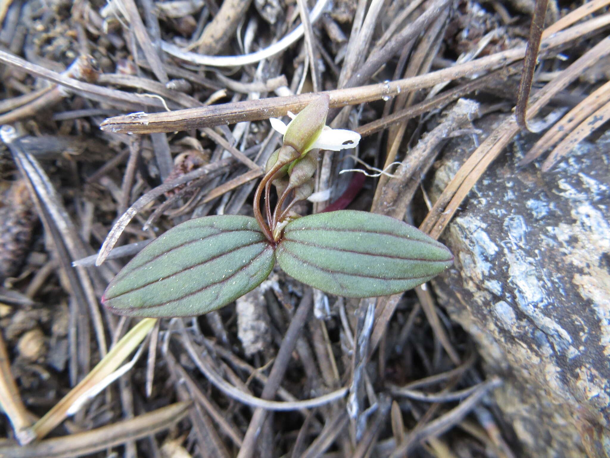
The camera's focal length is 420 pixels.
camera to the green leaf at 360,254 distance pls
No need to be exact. From where the picture was taken, the green leaf at 360,254 is about 5 cm away.
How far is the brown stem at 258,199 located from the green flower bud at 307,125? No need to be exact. The 3D distance between the brown stem at 258,199 and the green flower bud at 307,125 comes to 1 cm.
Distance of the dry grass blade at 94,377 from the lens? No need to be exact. The camera is separated from the dry grass blade at 94,377 by 7 cm.
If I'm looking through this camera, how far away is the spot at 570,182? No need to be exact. The spot at 570,182 lies at roughly 5 cm from the camera.
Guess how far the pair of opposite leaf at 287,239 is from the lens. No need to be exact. The range from the camera to the pair of opposite leaf at 287,239 is 5 cm.
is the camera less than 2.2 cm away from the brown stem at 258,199 No.
